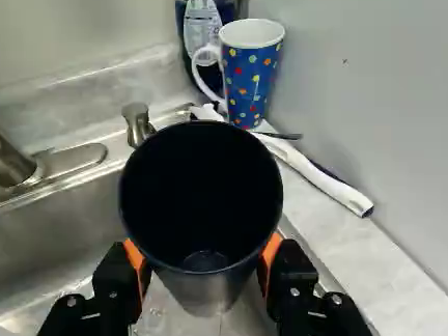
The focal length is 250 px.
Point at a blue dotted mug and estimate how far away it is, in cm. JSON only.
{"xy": [248, 55], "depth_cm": 32.0}
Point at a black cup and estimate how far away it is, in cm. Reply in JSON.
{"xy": [199, 196], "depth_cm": 18.4}
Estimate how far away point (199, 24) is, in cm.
36.4
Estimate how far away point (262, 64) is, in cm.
33.3
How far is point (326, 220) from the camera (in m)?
0.316
